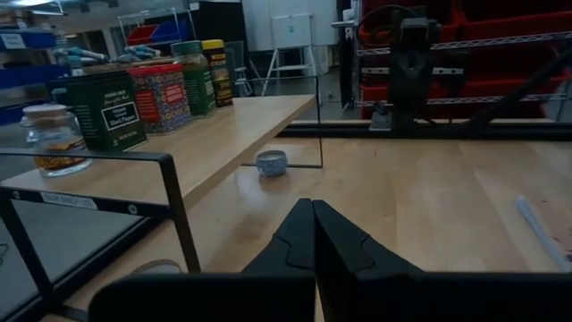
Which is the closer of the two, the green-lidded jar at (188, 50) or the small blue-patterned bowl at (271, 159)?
The green-lidded jar.
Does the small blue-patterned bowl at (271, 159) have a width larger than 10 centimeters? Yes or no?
No.
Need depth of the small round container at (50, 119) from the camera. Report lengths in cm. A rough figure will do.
25 centimeters.
